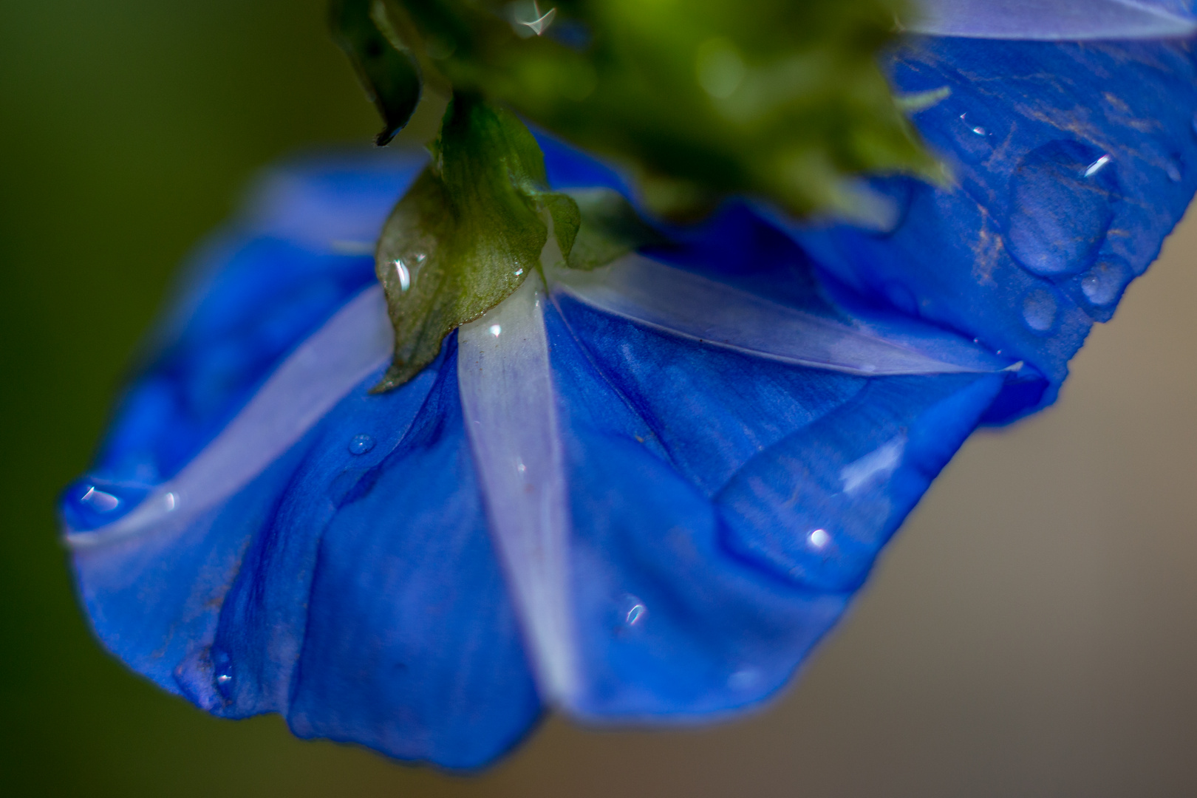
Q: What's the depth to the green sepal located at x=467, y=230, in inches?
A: 2.1 inches
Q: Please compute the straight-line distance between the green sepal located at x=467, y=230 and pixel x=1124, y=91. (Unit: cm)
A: 2.5 centimetres
